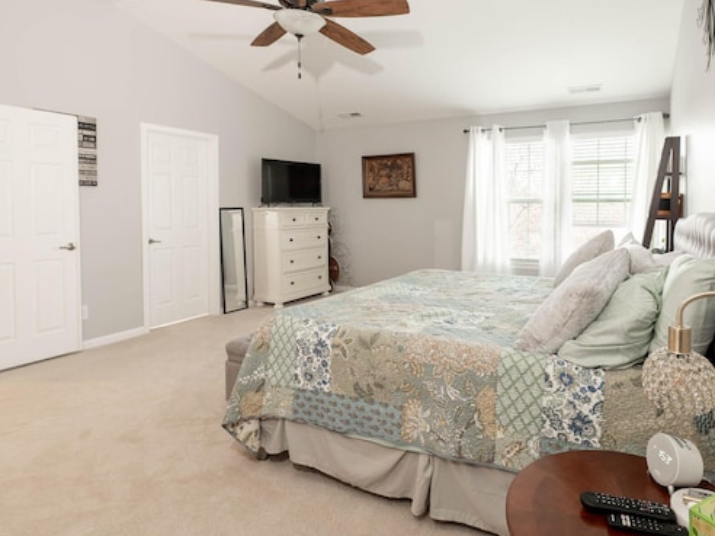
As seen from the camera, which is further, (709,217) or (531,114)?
(531,114)

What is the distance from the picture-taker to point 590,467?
4.39 feet

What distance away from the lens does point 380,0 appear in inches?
111

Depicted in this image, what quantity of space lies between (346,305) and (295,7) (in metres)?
1.68

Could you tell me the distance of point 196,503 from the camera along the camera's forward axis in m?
2.14

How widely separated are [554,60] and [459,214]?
214cm

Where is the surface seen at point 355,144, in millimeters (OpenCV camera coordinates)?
(-34, -1692, 7090)

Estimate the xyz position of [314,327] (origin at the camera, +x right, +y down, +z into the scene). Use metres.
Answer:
(-0.20, 0.27, 2.35)

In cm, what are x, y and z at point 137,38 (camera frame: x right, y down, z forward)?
(-205, -214, 475)

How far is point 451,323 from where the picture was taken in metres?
2.42

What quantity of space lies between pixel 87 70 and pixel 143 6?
0.78 metres

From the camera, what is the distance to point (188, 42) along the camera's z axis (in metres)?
5.15

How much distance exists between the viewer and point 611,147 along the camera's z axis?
565 centimetres

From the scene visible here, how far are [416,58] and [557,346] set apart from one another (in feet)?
12.9

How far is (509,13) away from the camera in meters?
4.21

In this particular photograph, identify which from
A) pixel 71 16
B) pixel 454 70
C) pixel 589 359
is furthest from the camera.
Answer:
pixel 454 70

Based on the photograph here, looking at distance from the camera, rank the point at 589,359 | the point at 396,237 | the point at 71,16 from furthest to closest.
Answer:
the point at 396,237 > the point at 71,16 > the point at 589,359

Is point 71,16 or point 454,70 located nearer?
point 71,16

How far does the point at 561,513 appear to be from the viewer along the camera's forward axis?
3.72 feet

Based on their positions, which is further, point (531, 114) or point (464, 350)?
point (531, 114)

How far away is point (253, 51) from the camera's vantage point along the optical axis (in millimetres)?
5171

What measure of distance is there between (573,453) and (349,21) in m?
4.00

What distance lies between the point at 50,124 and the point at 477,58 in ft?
12.5
